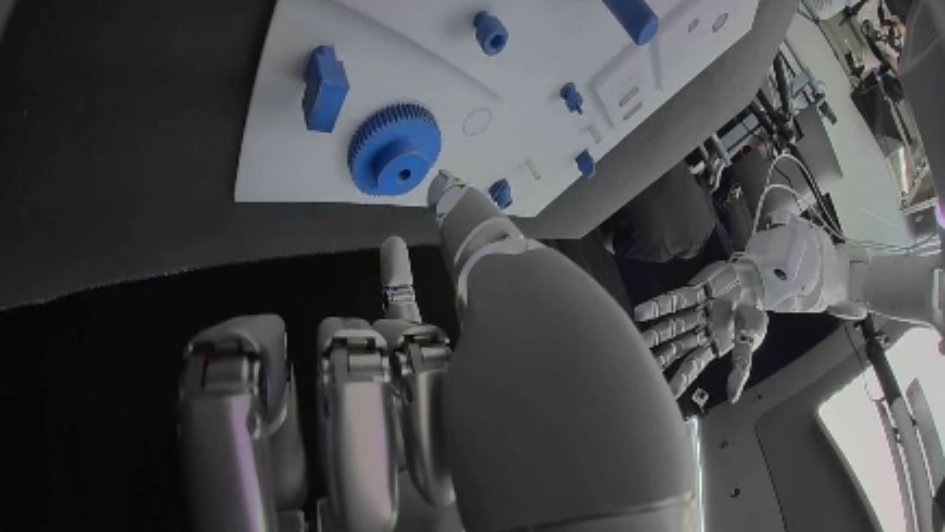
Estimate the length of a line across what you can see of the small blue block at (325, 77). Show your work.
True size ≈ 3.0 cm
Edge pixels: (325, 46), (325, 131)
Apparent size = 131 − 46 = 85 px
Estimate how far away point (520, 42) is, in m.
0.132
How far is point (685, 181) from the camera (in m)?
1.113
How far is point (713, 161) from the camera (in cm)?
116.3
